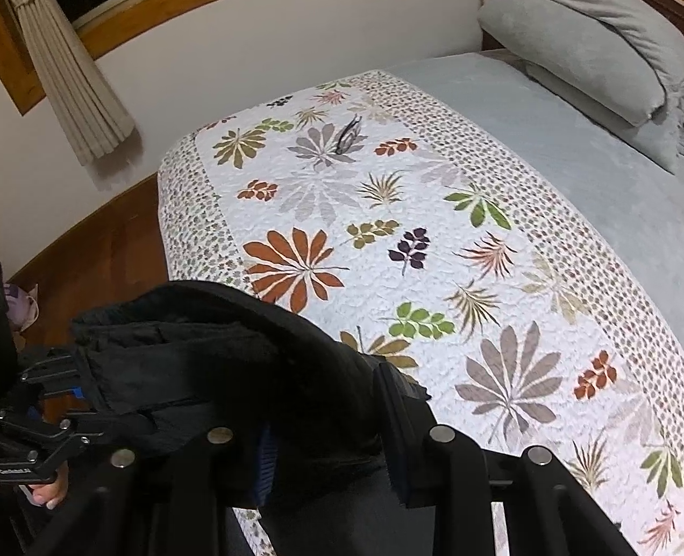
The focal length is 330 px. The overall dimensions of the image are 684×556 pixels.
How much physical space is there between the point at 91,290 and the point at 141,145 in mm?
723

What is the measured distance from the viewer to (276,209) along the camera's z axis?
0.611 metres

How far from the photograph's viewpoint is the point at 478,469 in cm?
6.3

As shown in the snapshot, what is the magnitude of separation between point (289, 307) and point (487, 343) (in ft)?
1.023

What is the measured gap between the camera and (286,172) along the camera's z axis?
66.8 centimetres

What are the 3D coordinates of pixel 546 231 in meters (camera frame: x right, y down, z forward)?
(0.401, -0.094, 0.555)

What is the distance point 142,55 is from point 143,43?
0.052 meters

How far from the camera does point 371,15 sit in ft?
3.927

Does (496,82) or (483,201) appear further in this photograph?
(496,82)

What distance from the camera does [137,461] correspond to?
61mm

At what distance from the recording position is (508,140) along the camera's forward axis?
692 mm

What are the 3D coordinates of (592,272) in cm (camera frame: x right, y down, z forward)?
(47.8, -1.5, 49.7)

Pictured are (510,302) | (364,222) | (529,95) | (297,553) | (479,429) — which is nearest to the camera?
(297,553)

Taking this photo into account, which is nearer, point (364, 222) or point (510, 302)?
point (510, 302)

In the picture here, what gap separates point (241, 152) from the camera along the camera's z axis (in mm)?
718

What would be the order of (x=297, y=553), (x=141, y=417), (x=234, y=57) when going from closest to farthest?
(x=141, y=417) < (x=297, y=553) < (x=234, y=57)

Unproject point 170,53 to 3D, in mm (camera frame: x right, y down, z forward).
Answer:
(-667, -899, 953)

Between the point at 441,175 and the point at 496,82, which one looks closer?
the point at 441,175

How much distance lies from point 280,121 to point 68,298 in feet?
4.577

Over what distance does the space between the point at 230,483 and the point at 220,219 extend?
1.999 ft

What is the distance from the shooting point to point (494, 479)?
63mm

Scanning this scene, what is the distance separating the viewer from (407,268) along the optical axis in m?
0.535

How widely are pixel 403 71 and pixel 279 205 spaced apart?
688 millimetres
